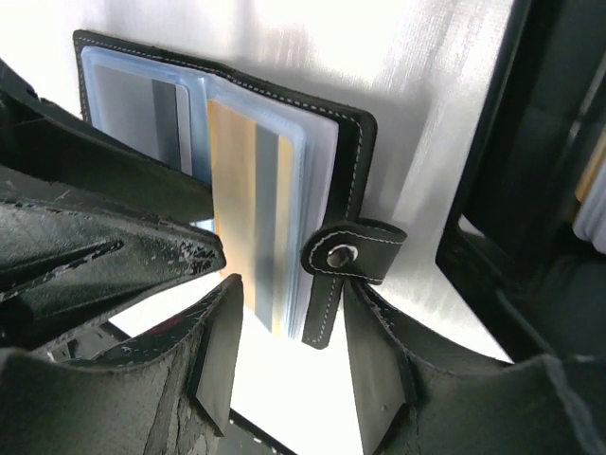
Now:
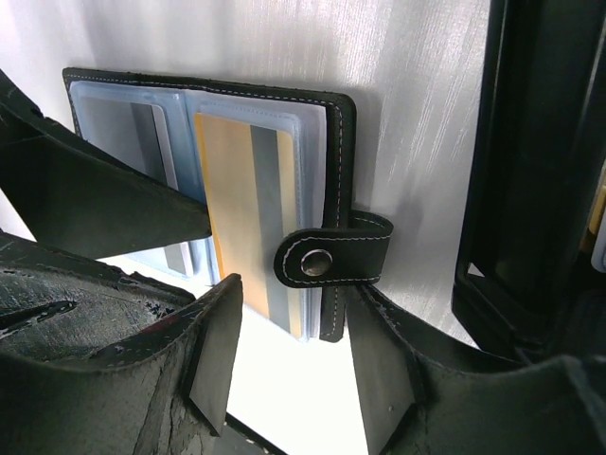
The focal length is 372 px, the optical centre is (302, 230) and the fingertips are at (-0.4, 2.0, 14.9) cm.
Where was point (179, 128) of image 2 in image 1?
[200, 111]
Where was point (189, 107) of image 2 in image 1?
[210, 93]
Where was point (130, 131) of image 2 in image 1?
[147, 106]
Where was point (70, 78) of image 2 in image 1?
[82, 41]
